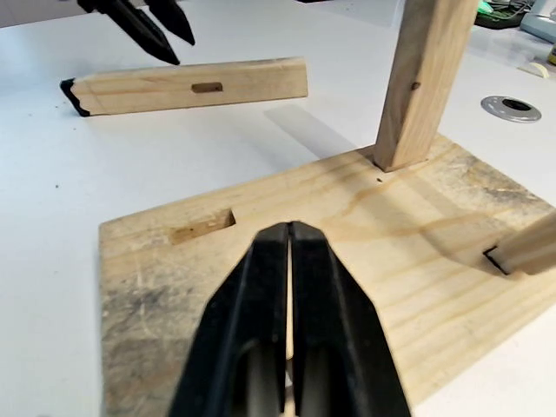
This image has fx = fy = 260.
<question>Going by depth from the camera, is the point at (424, 197) the nearer one relative to the point at (58, 186)?</question>
<answer>Yes.</answer>
<question>Going by depth from the camera, is the point at (117, 388) the nearer one relative to the point at (346, 231)?</question>
<answer>Yes.</answer>
<question>Going by depth from the camera, is the point at (431, 287) the nearer one relative to the point at (280, 175)?</question>
<answer>Yes.</answer>
<question>Distance between the point at (431, 287) and the point at (280, 175) please
A rough figure will do.</question>
<answer>Approx. 109 mm.</answer>
<question>is the point at (284, 155) further away than 120 mm from cam</question>
<answer>Yes.</answer>
